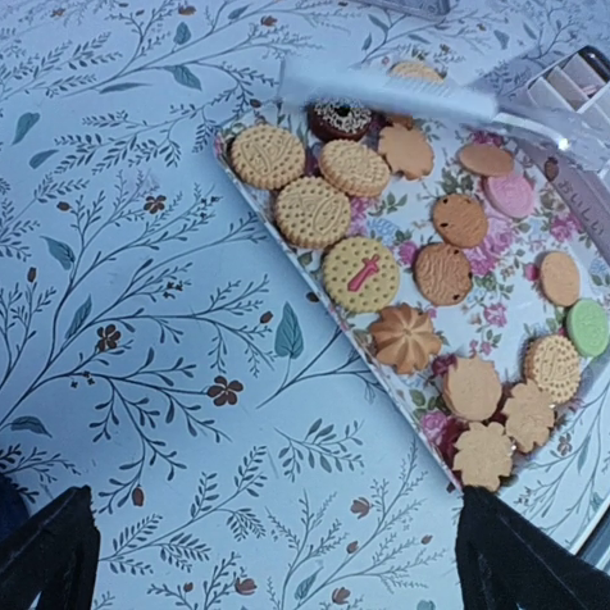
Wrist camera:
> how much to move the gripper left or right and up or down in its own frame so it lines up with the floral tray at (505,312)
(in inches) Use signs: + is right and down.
(6.1, 1.5)
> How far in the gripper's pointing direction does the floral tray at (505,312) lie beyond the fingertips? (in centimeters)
17.7
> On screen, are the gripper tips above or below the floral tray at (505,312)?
below
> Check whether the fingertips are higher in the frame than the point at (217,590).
yes
